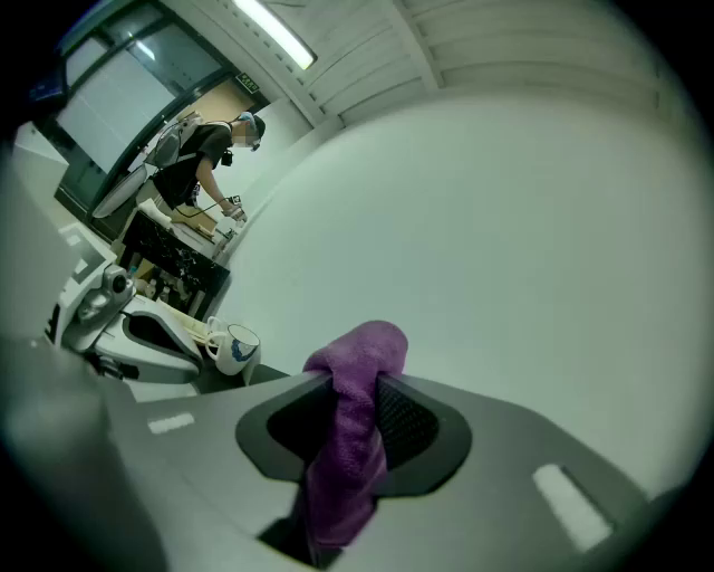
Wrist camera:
**Question:** Of the two, the spot at pixel <264, 297> and the point at <231, 349>, which one is farther back?
**Answer:** spot at pixel <264, 297>

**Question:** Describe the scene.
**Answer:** A fisheye view shows a gripper with a purple cloth in front of a large pale wall. To the left are white cups and a white and grey device, with a person wearing a backpack and a cap leaning over a dark table behind them. A long light is on at the ceiling, and there are large glass panels at the upper left.

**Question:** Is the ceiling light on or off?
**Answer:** On

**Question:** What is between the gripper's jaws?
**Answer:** A purple cloth

